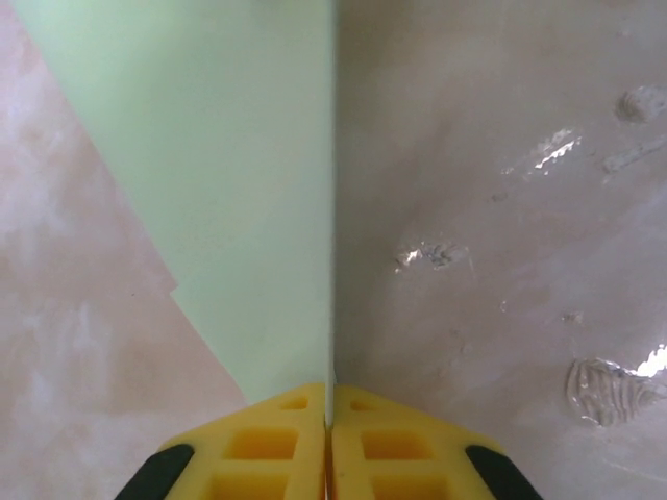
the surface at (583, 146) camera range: 3.2 inches
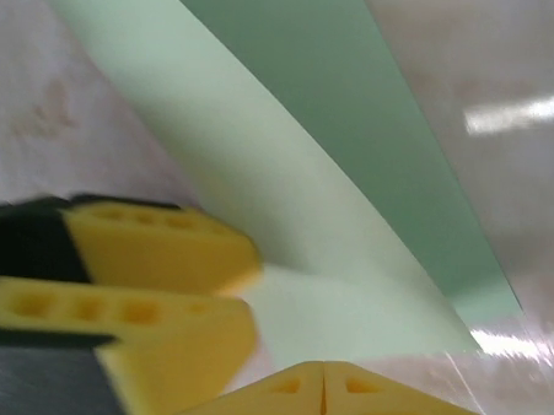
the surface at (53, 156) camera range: 10.3 inches
